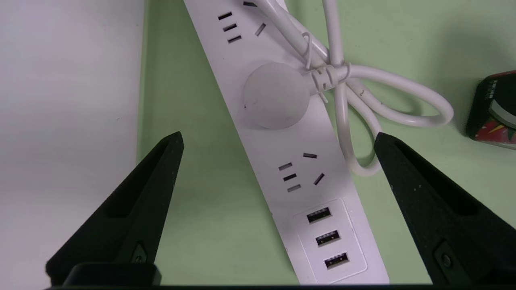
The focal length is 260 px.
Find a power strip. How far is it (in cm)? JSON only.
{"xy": [282, 133], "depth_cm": 14.1}
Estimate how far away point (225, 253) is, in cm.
17.6
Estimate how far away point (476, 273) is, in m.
0.065
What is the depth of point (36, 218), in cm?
17.7
